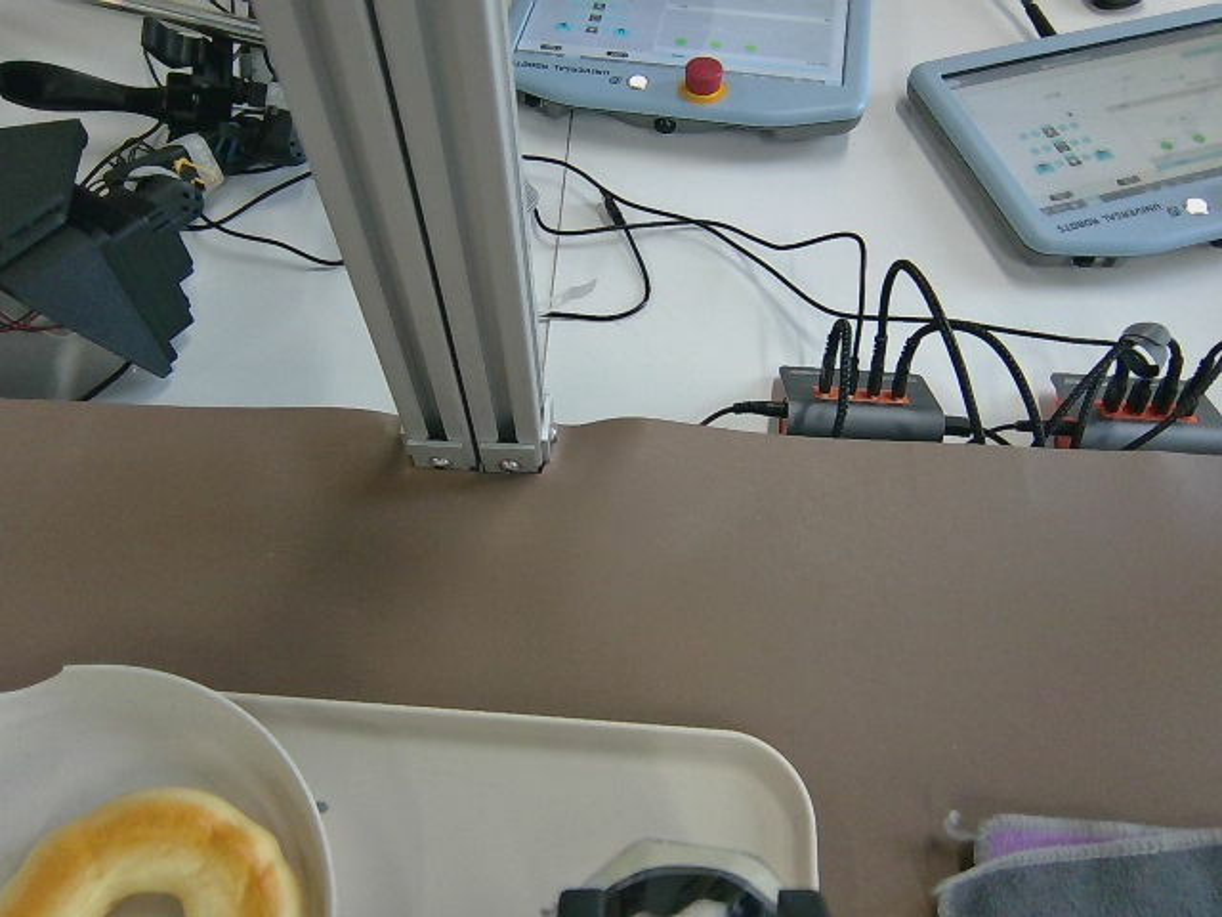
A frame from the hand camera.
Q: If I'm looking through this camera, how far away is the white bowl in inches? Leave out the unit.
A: 13.4
